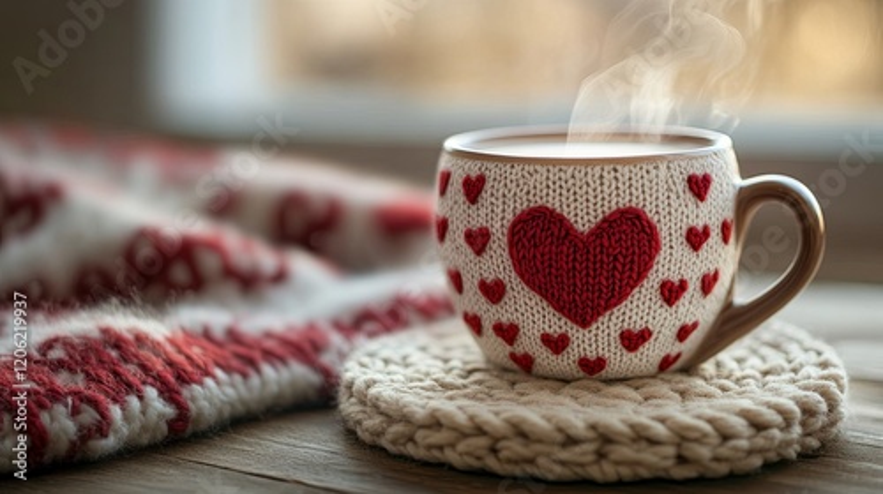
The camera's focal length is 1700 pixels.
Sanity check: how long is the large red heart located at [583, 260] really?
44 millimetres.
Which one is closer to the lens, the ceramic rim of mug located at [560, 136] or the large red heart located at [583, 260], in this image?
The large red heart.
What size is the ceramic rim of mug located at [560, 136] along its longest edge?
94 millimetres.
